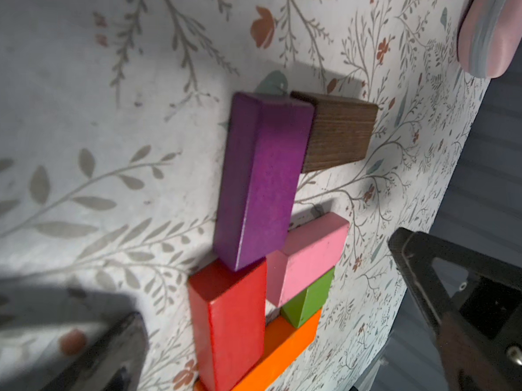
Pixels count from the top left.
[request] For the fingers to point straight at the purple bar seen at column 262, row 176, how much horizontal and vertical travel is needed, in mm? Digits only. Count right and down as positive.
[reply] [-11, -39]
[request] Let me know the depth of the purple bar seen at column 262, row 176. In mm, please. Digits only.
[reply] 99
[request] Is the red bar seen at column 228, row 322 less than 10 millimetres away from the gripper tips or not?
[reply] No.
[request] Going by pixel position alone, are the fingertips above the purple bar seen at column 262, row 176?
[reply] No.
